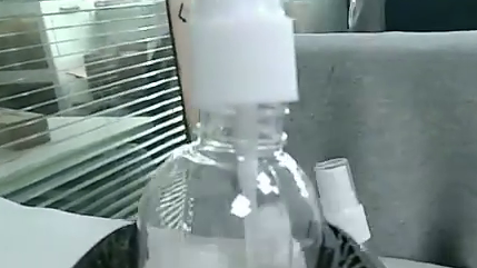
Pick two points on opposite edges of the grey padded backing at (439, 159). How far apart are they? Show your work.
Real size ≈ 18.0 cm
Endpoints: (439, 33), (439, 262)
Size in pixels = 262 − 33 = 229 px
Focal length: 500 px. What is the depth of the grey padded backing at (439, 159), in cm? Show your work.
Distance = focal length × real size ÷ size in pixels = 500 × 18.0 ÷ 229 = 39.3 cm
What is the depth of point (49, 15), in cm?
80.1
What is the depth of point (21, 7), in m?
0.767
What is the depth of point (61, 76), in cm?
82.5
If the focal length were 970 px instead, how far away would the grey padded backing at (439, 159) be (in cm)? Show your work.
Distance = focal length × real size ÷ size in pixels = 970 × 18.0 ÷ 229 = 76.2 cm
